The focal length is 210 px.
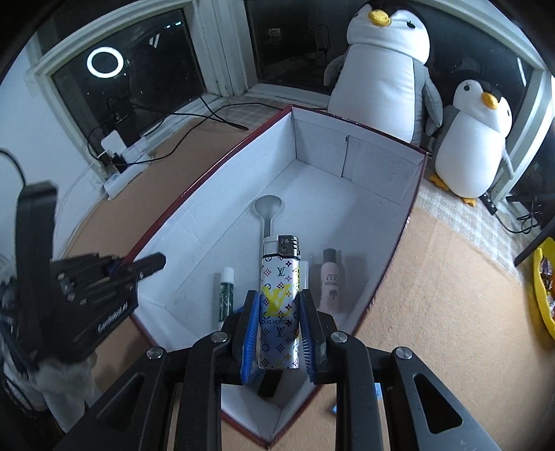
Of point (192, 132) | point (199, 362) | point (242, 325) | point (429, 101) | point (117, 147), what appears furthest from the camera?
point (192, 132)

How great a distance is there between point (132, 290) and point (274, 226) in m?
0.188

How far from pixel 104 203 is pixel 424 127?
649 mm

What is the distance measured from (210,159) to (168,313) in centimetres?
27.8

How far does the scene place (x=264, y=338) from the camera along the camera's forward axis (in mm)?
109

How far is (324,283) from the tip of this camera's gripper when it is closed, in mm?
98

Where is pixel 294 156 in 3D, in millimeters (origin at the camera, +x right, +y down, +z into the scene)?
(26, -137, 329)

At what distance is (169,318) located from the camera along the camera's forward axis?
212 mm

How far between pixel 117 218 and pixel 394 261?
18.34 inches

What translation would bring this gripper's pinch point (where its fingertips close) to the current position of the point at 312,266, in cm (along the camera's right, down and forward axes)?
(3.8, -0.7, 11.6)

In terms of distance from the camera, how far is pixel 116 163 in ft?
1.089

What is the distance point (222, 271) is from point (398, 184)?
254 mm

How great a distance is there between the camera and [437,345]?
17.9cm

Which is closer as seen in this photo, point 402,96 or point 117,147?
point 402,96

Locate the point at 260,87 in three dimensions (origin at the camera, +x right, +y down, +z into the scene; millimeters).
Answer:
(-51, -434, 492)

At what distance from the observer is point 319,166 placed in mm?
316

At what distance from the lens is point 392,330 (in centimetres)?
19.9

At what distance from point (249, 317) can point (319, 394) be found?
15.8 centimetres

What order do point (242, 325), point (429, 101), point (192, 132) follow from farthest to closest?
point (192, 132), point (429, 101), point (242, 325)

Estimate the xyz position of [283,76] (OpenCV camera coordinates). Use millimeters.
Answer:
(13, -443, 451)

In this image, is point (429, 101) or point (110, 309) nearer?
point (110, 309)

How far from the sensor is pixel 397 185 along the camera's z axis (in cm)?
25.1

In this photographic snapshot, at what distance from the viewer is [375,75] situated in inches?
8.33

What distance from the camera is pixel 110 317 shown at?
4.06 inches

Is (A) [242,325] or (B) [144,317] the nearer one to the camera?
(A) [242,325]

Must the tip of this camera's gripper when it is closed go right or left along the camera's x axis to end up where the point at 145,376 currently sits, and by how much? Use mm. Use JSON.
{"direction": "left", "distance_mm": 46}

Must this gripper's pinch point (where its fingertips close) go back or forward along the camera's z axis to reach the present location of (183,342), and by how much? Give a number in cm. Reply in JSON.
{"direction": "forward", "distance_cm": 4.6}
